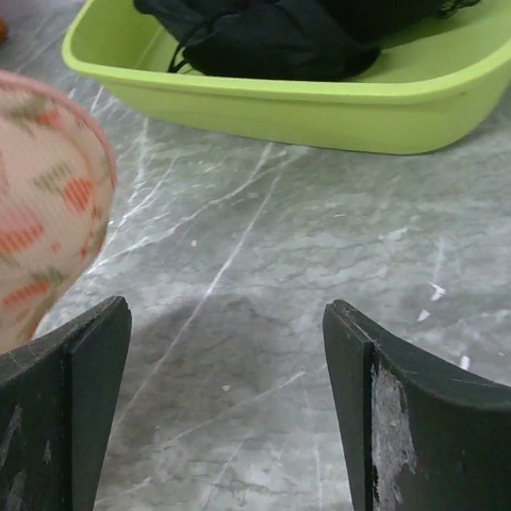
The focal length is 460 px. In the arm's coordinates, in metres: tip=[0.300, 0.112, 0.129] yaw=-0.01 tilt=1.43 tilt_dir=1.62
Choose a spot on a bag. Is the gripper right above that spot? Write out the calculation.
Bag: pixel (267, 39)
Where the gripper would land: (314, 402)
Gap right in the image ~ 0.003 m
Gap up in the image ~ 0.213 m
Image right, in the arm's axes = (cos(yaw), sin(yaw)) = (cos(-0.01), sin(-0.01)) = (1.000, -0.010)
Image up, in the arm's axes = (-sin(yaw), cos(yaw)) = (0.010, 1.000)
Move = gap right * image right + gap up * image up = 0.003 * (1.000, -0.010) + 0.213 * (0.010, 1.000) = (0.005, 0.213) m
New position = tip + move = (0.300, 0.112) + (0.005, 0.213) = (0.305, 0.325) m
Distance to move = sqrt(0.005**2 + 0.213**2) = 0.213 m
Lined up (within 0.02 m)? 0.213 >= 0.02, so no
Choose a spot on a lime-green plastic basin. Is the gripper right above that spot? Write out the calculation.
Lime-green plastic basin: pixel (418, 101)
Where the gripper would land: (314, 402)
Gap right in the image ~ 0.080 m
Gap up in the image ~ 0.121 m
Image right, in the arm's axes = (cos(yaw), sin(yaw)) = (cos(-0.01), sin(-0.01)) = (1.000, -0.010)
Image up, in the arm's axes = (-sin(yaw), cos(yaw)) = (0.010, 1.000)
Move = gap right * image right + gap up * image up = 0.080 * (1.000, -0.010) + 0.121 * (0.010, 1.000) = (0.081, 0.120) m
New position = tip + move = (0.300, 0.112) + (0.081, 0.120) = (0.381, 0.232) m
Distance to move = sqrt(0.081**2 + 0.120**2) = 0.145 m
Lined up (within 0.02 m)? 0.145 >= 0.02, so no
